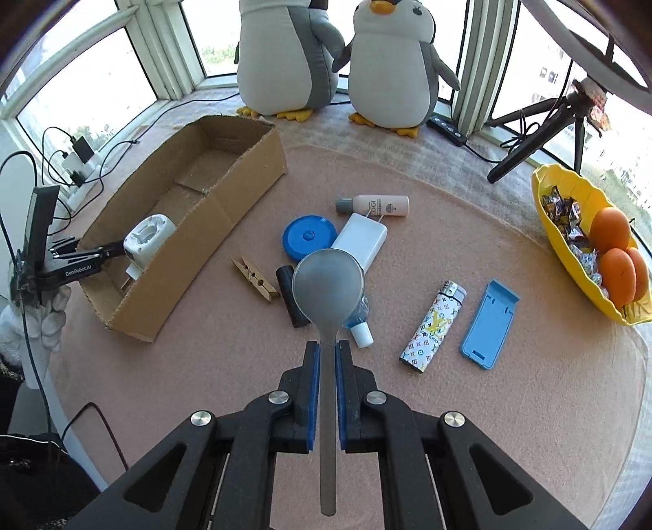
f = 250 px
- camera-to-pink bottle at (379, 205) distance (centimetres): 22.9
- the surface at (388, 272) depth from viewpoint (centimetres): 21.9
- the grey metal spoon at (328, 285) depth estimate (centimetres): 12.2
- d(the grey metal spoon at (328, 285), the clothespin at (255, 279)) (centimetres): 11.2
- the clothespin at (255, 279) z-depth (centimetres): 21.5
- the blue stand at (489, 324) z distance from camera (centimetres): 18.7
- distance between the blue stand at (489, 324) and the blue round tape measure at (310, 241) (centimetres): 17.8
